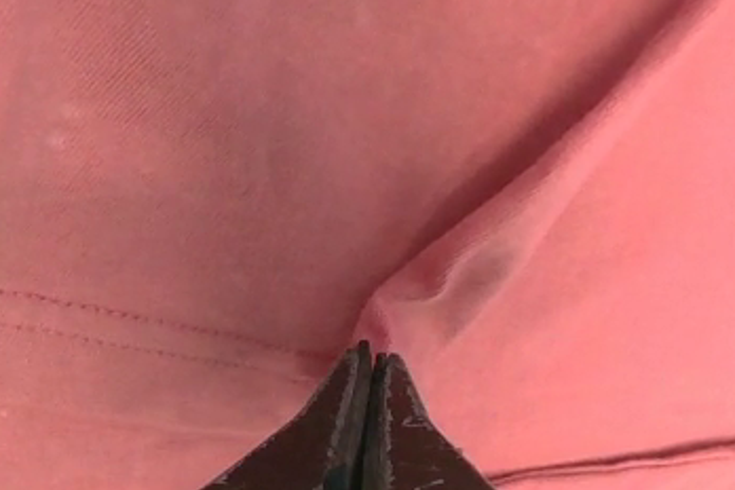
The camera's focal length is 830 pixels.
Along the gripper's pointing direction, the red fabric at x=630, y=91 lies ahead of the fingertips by 56 millimetres.
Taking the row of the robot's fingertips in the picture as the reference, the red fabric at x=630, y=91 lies above it.
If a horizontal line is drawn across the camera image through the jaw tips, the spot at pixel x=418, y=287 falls above it.
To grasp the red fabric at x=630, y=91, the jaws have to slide right.
